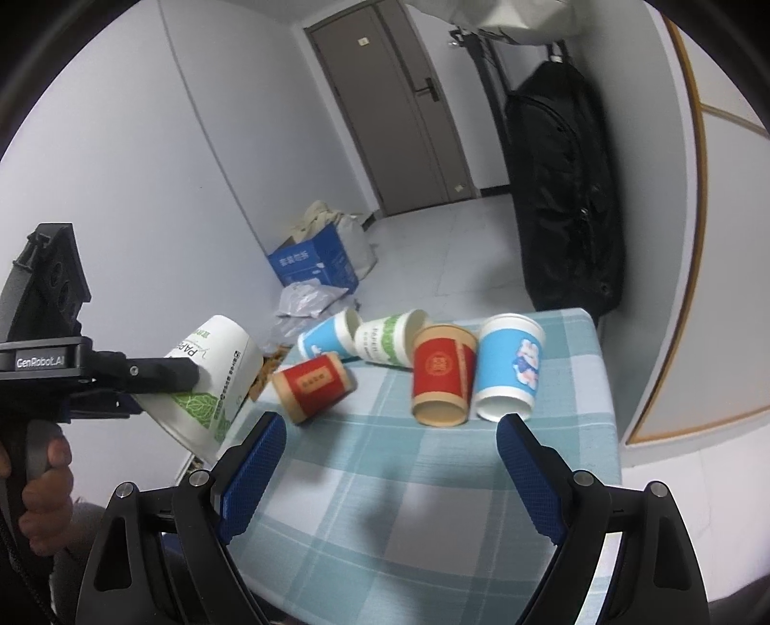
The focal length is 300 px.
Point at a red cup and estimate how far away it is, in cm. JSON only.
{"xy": [308, 387], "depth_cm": 30.9}
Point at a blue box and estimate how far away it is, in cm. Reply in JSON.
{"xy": [319, 256], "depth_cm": 125.7}
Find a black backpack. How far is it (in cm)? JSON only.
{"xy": [562, 181], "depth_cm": 29.1}
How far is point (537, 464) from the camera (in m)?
0.076
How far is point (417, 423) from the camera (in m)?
0.284
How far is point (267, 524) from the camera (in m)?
0.232
